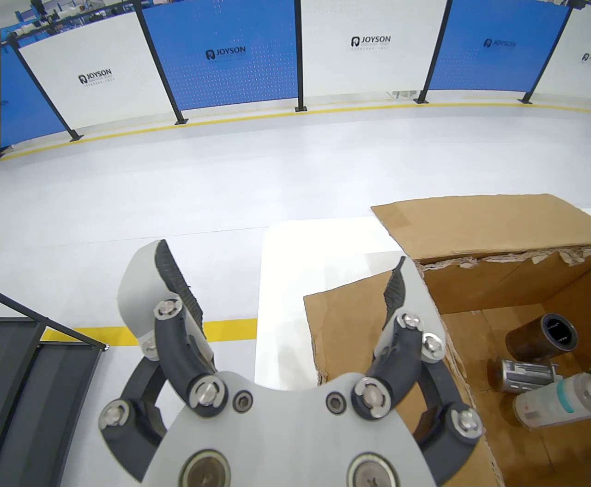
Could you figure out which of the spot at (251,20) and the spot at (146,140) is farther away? the spot at (146,140)
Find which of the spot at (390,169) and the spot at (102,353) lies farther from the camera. the spot at (390,169)
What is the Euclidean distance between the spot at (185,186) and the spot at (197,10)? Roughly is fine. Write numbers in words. one hundred sixty-seven centimetres
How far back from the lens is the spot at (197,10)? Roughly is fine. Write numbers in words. one hundred eighty-three centimetres
